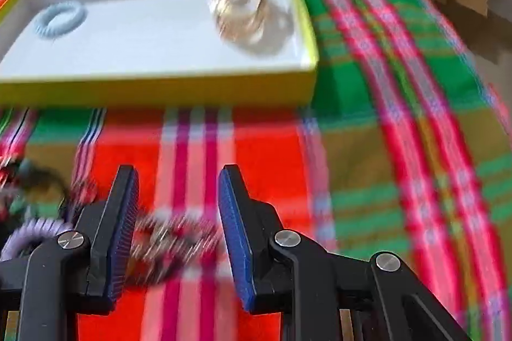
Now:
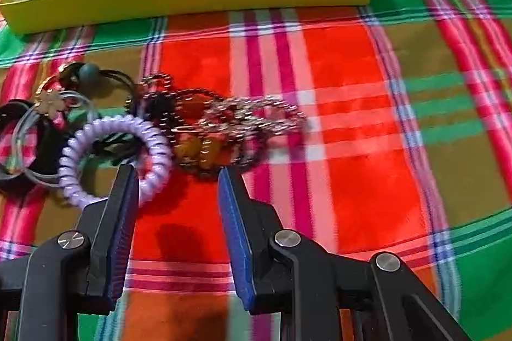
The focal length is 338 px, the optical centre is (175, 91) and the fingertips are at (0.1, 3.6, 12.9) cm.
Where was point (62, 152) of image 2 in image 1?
[3, 247]
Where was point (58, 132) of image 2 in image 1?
[0, 224]
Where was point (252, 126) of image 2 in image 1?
[167, 245]
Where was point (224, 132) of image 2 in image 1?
[140, 252]
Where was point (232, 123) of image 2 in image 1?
[148, 243]
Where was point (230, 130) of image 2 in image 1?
[145, 252]
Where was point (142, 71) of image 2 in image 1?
[74, 174]
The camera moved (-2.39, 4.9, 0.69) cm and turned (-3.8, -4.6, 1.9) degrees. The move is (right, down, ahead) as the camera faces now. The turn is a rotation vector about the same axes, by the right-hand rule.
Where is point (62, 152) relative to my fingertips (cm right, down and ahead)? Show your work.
Match in image 1: (3, 247)
Lens distortion: too large to triangulate
Depth by eye ≈ 16.6 cm
Right of the camera ≈ -5.8 cm
Down from the camera ≈ 3.2 cm
Offset = (right, down, depth) - fingertips = (-5.8, 3.2, 16.6) - (0.1, 3.6, 12.9) = (-5.9, -0.4, 3.7) cm
Between the fingers? no
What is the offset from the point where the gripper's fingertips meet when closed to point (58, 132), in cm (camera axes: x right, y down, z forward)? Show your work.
Match in image 1: (0, 224)
Lens distortion: too large to triangulate
Depth by eye ≈ 17.2 cm
Right of the camera ≈ -6.3 cm
Down from the camera ≈ 2.2 cm
Offset = (right, down, depth) - fingertips = (-6.3, 2.2, 17.2) - (0.1, 3.6, 12.9) = (-6.4, -1.4, 4.3) cm
Between the fingers? no
